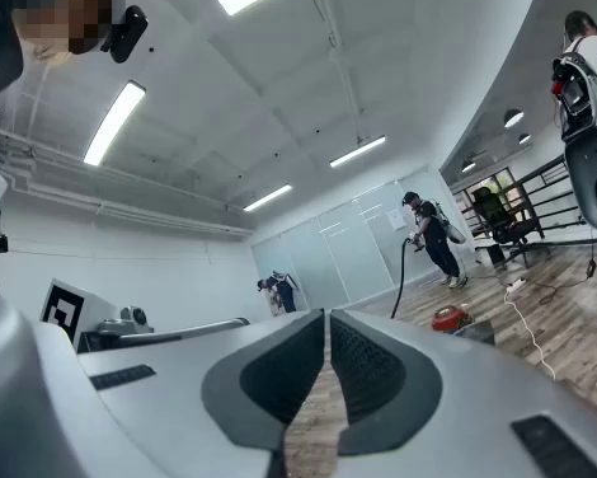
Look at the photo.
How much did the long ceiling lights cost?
Can't tell from the photo

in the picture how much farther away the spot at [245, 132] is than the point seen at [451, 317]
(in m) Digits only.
2.56

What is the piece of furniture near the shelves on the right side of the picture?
An office chair

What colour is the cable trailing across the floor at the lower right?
The cable is white.

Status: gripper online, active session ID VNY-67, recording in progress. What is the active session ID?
VNY-67

